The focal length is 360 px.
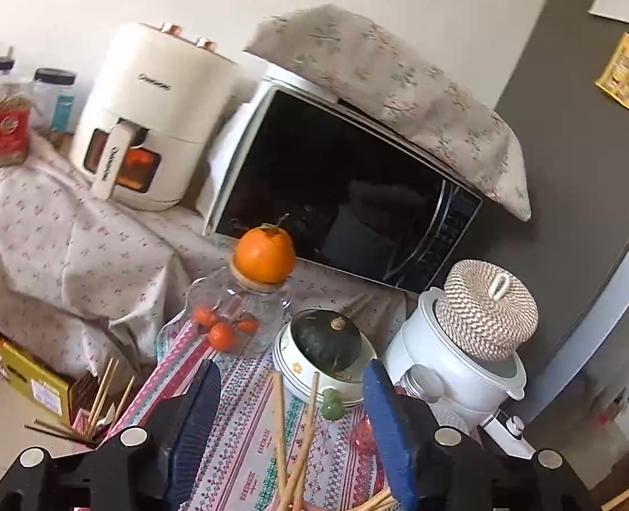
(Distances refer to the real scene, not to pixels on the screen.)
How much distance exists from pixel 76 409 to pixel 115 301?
220mm

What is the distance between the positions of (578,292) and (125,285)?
84.5cm

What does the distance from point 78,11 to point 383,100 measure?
699 millimetres

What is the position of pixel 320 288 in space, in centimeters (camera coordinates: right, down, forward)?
(1.2, 6.3, 68.6)

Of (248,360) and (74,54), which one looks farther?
(74,54)

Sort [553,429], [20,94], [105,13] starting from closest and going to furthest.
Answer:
[20,94] < [105,13] < [553,429]

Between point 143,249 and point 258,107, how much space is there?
0.916 feet

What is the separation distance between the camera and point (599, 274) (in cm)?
53.7

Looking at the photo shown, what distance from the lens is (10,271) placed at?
44.5 centimetres

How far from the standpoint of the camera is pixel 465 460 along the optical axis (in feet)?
0.210

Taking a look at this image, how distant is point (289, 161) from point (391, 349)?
1.115 ft

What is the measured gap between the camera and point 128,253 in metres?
0.507

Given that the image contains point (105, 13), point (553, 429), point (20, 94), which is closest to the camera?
point (20, 94)

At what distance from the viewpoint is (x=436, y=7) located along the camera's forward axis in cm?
71.9

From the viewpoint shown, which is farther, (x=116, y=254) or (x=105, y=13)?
(x=105, y=13)

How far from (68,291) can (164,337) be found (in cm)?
18.8

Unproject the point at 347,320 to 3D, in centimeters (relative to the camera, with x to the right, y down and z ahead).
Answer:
(5.1, 9.7, 53.2)

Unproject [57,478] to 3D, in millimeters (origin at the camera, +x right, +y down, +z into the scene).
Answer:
(-57, 49, 53)

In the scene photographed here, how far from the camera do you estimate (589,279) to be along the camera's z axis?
0.555 metres

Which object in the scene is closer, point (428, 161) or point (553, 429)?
point (428, 161)

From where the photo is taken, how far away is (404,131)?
0.525m

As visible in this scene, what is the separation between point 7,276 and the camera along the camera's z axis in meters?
0.450
